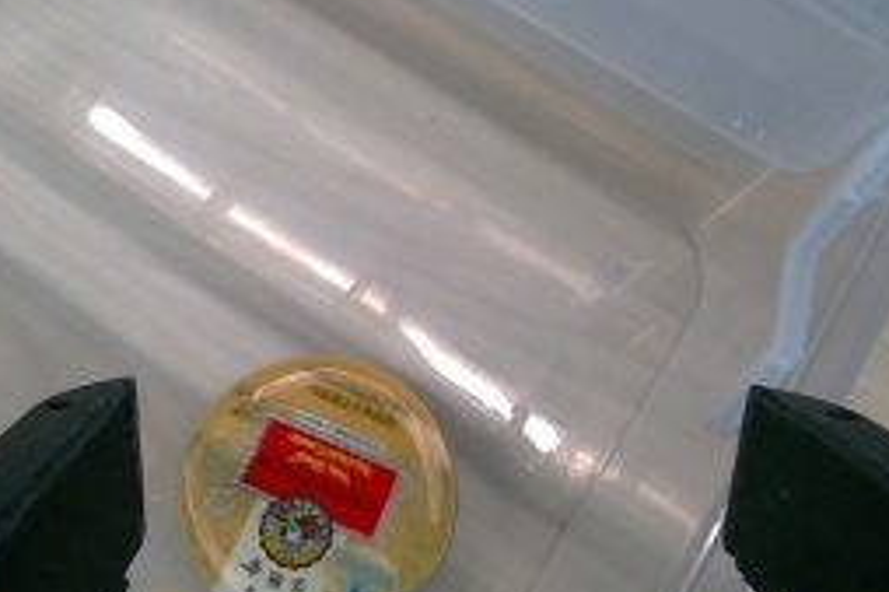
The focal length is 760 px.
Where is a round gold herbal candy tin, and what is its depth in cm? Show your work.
Pixel: (316, 474)
Endpoints: (183, 497), (453, 497)
Apparent span = 453 - 183 = 270 px
Real span ≈ 6.8 cm
Depth = focal length * real span / apparent span = 760 * 6.8 / 270 = 19.1 cm
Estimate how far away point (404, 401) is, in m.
0.195
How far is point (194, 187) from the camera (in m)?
0.245
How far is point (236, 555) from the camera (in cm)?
18.8
